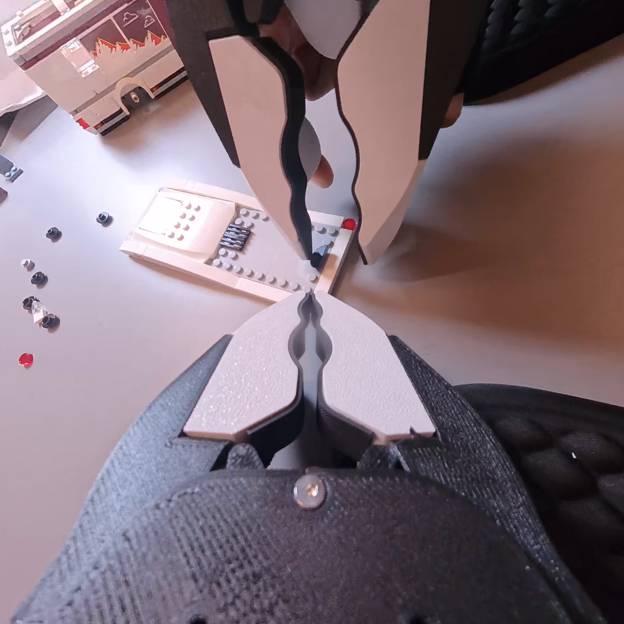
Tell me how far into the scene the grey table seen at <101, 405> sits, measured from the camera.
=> 6.3 inches.
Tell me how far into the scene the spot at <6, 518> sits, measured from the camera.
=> 5.9 inches.
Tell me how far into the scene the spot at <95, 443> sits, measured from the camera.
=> 6.0 inches.
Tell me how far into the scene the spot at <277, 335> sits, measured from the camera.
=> 3.8 inches.
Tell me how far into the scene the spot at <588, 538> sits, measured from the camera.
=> 3.4 inches.
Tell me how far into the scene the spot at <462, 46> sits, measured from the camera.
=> 2.8 inches.
